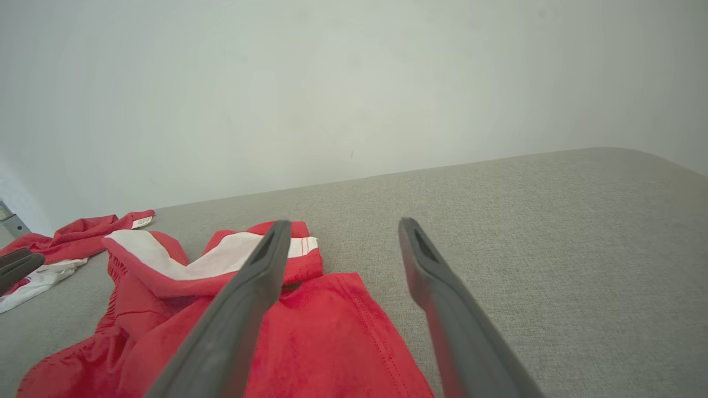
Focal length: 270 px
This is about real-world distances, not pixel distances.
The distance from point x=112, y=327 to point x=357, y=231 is 24.8 centimeters.
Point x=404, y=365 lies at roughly 17.5 centimeters from the camera.
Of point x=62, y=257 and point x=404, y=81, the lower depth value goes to point x=62, y=257.
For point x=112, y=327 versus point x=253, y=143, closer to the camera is point x=112, y=327.
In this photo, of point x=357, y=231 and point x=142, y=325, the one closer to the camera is point x=142, y=325.
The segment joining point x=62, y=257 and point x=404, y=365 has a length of 53.4 centimeters.
